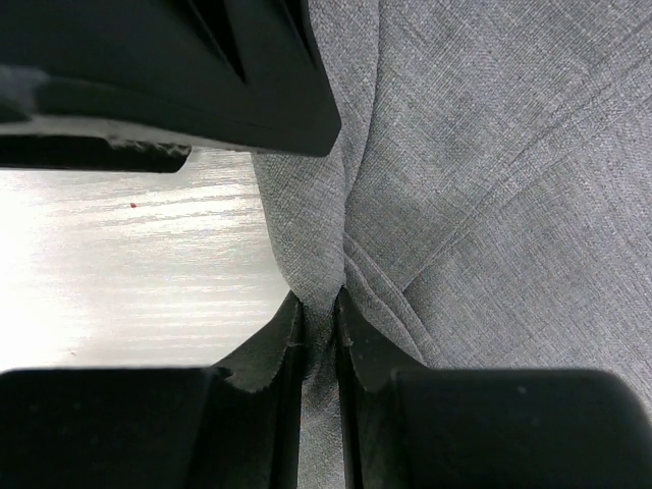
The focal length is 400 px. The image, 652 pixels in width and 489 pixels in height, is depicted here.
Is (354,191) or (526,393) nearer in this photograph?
(526,393)

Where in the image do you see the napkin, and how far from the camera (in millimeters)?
(490, 153), 135 millimeters

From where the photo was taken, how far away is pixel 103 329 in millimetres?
160

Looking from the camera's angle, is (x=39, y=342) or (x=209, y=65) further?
(x=39, y=342)

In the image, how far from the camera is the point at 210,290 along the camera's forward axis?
0.510ft

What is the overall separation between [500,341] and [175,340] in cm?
13.3

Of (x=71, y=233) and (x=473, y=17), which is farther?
(x=71, y=233)

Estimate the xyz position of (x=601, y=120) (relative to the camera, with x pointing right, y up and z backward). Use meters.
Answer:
(0.093, 0.042, -0.133)

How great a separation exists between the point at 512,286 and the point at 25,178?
0.609ft

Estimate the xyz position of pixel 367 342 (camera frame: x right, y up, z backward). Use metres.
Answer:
(0.011, -0.024, -0.099)

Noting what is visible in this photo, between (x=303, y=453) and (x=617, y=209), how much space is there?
0.15m

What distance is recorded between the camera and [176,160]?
0.426 feet

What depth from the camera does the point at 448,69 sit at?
0.419 ft

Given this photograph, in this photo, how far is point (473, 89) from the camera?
12.9 centimetres

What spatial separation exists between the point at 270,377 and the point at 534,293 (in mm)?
122

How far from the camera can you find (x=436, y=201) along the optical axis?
0.14m

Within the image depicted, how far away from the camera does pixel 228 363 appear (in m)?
0.09

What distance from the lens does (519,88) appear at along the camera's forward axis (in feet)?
0.42
